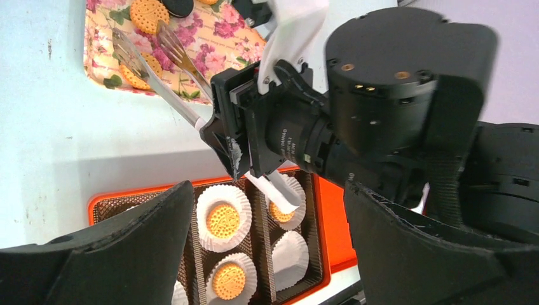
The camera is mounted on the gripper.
Which of the orange cookie at [149, 16] or the tan cookie at [229, 279] sits with a smaller gap to the image's lower border?
1: the tan cookie 2: the orange cookie
1
With y pointing up, when moving the mouse from the tan cookie at [229, 279] to the orange cookie at [149, 16], is the vertical offset negative or positive?
1: negative 2: positive
2
